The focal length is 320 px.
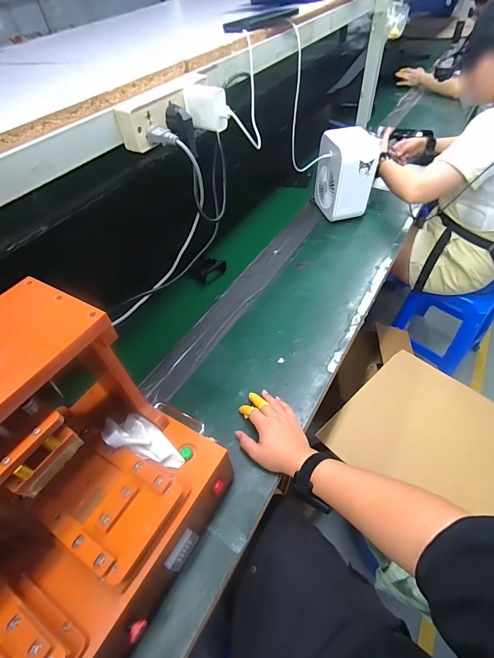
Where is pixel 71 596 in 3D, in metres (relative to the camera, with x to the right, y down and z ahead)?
(-0.200, 0.306, 0.335)

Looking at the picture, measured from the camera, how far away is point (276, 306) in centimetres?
78.4

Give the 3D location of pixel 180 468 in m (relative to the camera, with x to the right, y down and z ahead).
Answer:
(-0.092, 0.195, 0.423)

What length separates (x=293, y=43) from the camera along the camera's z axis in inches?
29.52

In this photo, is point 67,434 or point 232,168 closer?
point 67,434

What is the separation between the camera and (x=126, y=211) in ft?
4.458

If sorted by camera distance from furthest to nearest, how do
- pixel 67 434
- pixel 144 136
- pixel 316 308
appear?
pixel 316 308
pixel 144 136
pixel 67 434

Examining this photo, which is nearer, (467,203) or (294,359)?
(294,359)

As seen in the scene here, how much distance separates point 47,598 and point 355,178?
3.491ft

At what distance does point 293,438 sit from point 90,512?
310 millimetres

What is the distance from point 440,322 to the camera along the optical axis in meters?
1.598

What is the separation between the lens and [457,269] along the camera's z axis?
108.4 cm

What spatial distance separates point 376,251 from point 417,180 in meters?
0.217

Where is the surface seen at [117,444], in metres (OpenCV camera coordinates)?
(-0.172, 0.157, 0.411)

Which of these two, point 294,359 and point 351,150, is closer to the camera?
point 294,359

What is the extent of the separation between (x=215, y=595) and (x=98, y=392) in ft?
1.144

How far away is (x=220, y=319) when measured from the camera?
0.758m

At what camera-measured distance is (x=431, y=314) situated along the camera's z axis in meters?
1.619

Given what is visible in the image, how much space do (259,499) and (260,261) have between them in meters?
0.622

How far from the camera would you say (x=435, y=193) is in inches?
36.51

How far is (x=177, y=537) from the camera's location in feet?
1.267

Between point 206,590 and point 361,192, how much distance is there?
0.999 m

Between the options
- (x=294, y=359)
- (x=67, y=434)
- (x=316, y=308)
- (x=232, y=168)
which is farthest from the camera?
(x=232, y=168)
